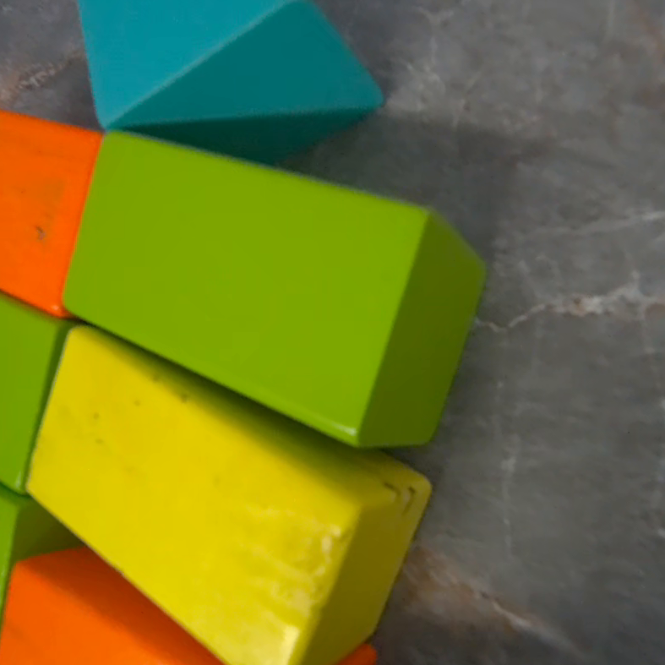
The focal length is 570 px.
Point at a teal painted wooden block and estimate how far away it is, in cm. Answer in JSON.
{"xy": [224, 68], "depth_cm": 8.6}
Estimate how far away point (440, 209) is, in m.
0.100
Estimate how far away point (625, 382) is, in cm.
8.7
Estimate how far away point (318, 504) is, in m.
0.073
